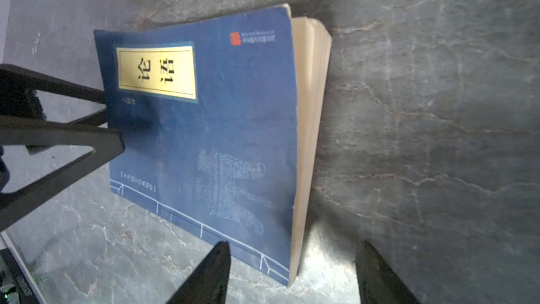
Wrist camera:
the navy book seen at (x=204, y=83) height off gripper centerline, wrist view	55 mm up
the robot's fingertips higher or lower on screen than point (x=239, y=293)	higher
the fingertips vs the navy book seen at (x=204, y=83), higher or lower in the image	lower
